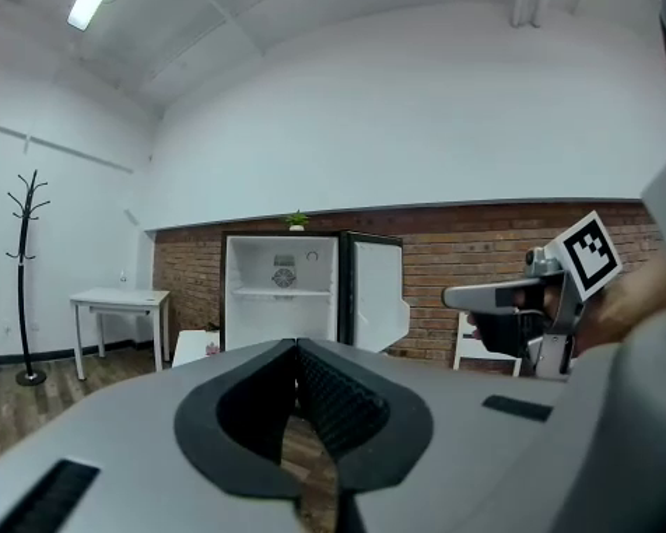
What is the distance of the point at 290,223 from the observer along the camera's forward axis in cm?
87.8

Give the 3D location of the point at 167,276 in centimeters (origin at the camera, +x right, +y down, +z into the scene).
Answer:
(-178.7, 15.6, 187.9)

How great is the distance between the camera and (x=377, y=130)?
3.538ft

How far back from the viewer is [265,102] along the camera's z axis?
1.303m

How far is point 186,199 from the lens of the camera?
1.566 meters

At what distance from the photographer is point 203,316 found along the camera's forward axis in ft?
5.494

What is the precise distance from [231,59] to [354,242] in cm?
231.8

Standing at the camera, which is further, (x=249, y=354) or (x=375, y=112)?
(x=375, y=112)

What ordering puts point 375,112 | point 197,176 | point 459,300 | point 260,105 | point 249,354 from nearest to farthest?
point 249,354 → point 459,300 → point 375,112 → point 260,105 → point 197,176

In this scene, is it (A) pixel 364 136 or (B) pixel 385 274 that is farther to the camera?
(A) pixel 364 136

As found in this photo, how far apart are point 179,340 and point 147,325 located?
1961 mm

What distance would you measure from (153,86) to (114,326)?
9.550ft

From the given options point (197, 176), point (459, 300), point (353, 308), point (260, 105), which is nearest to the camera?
point (459, 300)

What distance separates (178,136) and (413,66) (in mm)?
2345

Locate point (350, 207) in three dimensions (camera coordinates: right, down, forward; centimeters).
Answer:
(10.2, -32.3, 114.5)

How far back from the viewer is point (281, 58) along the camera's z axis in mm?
1256

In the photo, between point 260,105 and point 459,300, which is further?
point 260,105

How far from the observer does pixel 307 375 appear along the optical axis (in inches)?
4.04

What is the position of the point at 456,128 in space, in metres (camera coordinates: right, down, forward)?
(0.705, -0.720, 0.952)

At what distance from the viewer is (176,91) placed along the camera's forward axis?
1.570 m

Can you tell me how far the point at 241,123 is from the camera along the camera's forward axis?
4.501ft

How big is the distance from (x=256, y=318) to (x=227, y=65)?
2448 mm

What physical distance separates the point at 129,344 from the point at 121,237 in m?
1.303
